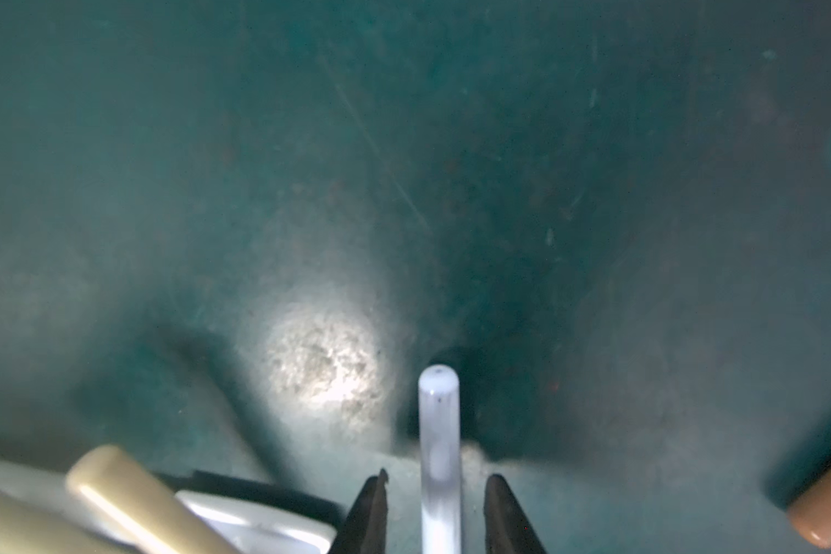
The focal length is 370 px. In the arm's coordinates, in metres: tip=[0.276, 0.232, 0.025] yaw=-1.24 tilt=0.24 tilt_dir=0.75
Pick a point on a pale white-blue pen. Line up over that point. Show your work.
Pale white-blue pen: pixel (439, 425)
Spot straight below the gripper: (432, 486)
Error right in the image ≈ 0.001 m
Error up in the image ≈ 0.016 m
Image right, in the arm's axes = (cos(yaw), sin(yaw)) = (cos(-1.24), sin(-1.24)) = (0.325, -0.946)
Image up, in the arm's axes = (-sin(yaw), cos(yaw)) = (0.946, 0.325)
Move = error right × image right + error up × image up = 0.001 × (0.325, -0.946) + 0.016 × (0.946, 0.325) = (0.015, 0.004) m
New position = tip + move = (0.276, 0.232) + (0.015, 0.004) = (0.291, 0.236) m
Length of the move = √(0.015² + 0.004²) = 0.016 m
Already lined up (within 0.02 m)? 0.016 < 0.02, so yes
